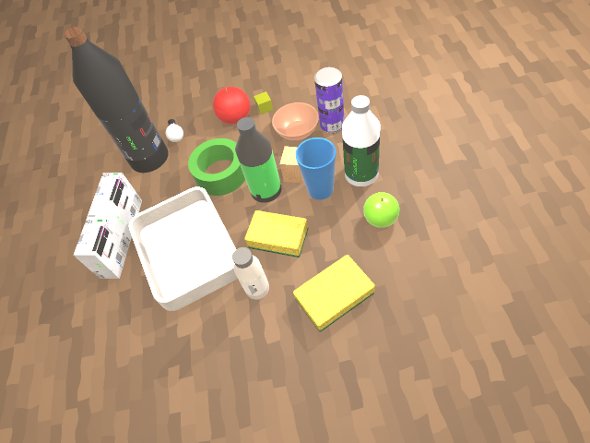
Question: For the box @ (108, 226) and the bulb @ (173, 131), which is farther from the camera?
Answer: My answer is the bulb.

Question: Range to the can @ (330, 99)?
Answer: The can @ (330, 99) sits about 88.3 centimeters away.

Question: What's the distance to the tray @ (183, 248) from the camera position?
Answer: Close to 85.4 centimeters.

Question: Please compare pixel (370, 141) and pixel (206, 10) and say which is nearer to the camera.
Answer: It's pixel (370, 141).

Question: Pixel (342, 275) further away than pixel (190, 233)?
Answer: No.

